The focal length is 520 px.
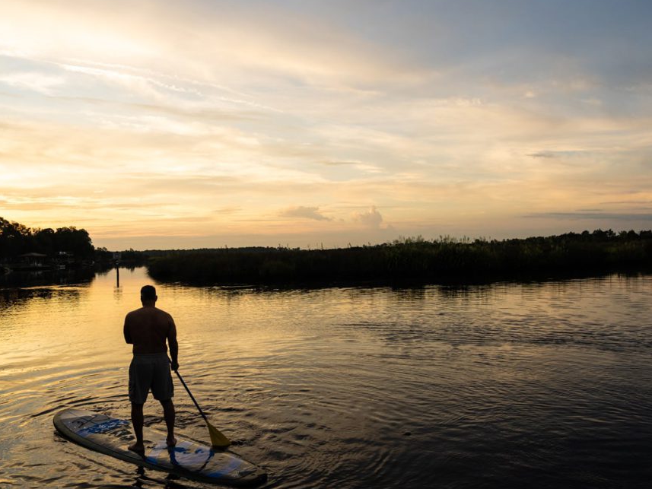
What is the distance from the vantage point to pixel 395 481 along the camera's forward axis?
7.62m

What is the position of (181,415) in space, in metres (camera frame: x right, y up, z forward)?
(-2.99, -3.56, 10.86)

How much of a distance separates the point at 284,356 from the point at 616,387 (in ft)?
30.9

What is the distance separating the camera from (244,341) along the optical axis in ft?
63.3

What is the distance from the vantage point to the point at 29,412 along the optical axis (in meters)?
11.4

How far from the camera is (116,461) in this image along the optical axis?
8.73 metres

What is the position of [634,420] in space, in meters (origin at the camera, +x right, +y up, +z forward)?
(5.95, -3.40, 9.70)

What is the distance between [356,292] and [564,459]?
2825cm

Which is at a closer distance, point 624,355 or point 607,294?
point 624,355

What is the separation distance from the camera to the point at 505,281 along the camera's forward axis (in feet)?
130

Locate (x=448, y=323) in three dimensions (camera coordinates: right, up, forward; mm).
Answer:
(5168, -3346, 21560)

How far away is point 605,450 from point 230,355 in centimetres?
1149

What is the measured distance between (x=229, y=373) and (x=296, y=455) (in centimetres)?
628

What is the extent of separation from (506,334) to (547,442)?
1025 cm

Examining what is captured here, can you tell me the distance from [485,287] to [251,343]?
72.4 ft

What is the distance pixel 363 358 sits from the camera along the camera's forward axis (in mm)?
15802

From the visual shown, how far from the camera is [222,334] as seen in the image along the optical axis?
69.3ft

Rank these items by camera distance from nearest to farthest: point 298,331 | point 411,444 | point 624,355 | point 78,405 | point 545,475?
point 545,475, point 411,444, point 78,405, point 624,355, point 298,331

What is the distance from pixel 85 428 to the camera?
9.78 metres

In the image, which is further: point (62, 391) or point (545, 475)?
point (62, 391)

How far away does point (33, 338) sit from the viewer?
2187 cm

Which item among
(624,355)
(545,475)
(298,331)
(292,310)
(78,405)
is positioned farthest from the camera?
(292,310)
